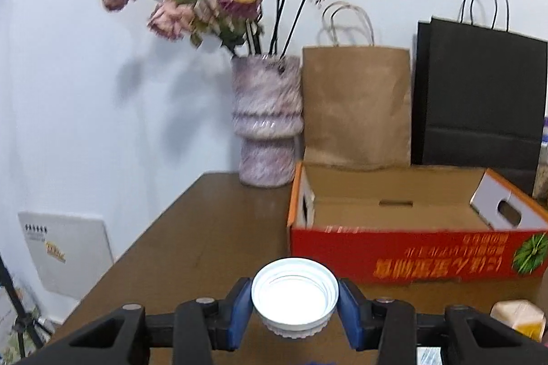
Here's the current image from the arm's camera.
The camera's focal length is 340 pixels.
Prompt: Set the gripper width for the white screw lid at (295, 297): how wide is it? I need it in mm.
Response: Close to 36 mm.

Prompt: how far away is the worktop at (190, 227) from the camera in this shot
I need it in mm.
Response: 478 mm, roughly.

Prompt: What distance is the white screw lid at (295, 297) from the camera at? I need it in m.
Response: Somewhere near 0.141 m.

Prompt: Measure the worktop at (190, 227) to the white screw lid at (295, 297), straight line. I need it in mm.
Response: roughly 371 mm

